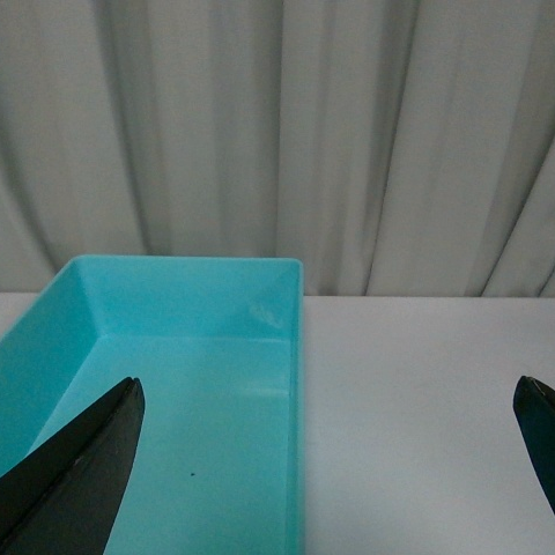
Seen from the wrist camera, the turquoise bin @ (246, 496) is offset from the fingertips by 3 cm to the left.
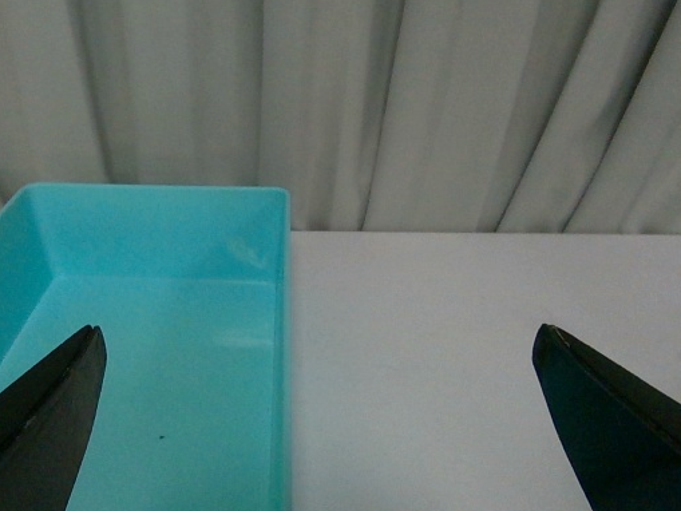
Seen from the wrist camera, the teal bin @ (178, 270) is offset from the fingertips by 9 cm to the left.
